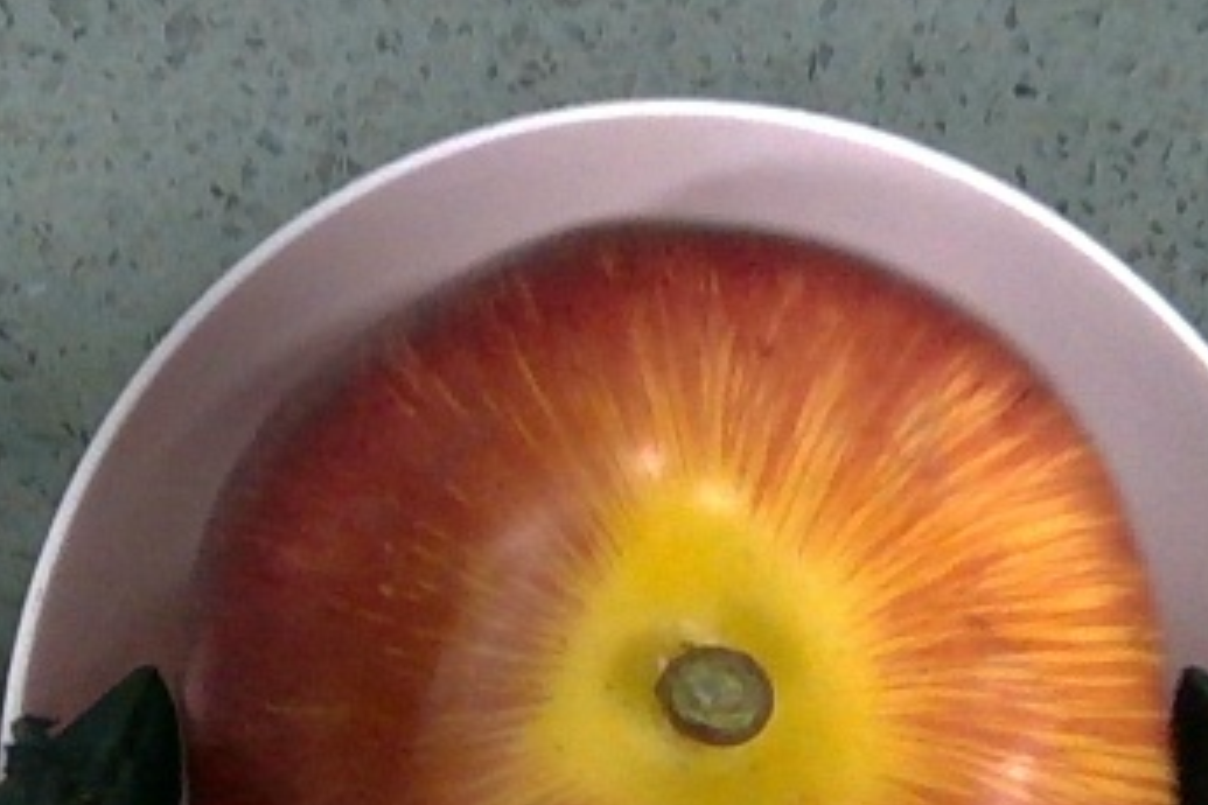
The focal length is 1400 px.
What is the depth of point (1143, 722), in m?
0.091
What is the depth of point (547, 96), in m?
0.179
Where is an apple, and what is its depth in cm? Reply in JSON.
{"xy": [684, 726], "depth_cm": 8.5}
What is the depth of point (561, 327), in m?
0.093
